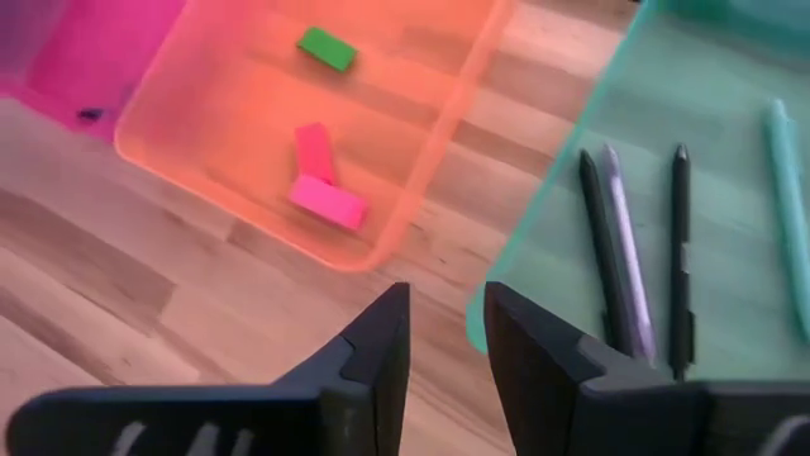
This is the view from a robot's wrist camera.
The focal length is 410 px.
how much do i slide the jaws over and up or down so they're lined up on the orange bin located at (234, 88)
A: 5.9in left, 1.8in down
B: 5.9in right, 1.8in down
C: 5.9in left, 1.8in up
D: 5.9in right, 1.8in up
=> C: 5.9in left, 1.8in up
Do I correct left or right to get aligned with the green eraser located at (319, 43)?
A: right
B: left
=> B: left
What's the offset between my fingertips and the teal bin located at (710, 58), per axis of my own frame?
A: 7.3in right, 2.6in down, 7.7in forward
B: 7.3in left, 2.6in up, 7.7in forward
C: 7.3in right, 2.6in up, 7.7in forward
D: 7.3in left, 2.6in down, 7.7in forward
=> C: 7.3in right, 2.6in up, 7.7in forward
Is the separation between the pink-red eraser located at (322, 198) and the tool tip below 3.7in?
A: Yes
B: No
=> B: No
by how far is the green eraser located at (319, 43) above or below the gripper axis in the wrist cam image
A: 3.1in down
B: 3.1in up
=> B: 3.1in up
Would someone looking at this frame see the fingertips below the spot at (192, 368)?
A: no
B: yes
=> A: no
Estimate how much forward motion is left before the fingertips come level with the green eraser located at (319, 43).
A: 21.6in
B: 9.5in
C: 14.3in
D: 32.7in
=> B: 9.5in
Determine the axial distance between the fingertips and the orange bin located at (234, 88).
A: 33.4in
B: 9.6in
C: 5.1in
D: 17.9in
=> B: 9.6in
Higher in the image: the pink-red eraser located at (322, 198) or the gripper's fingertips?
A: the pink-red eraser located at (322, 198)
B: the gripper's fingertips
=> A: the pink-red eraser located at (322, 198)
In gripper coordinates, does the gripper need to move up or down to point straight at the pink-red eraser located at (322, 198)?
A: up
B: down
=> B: down
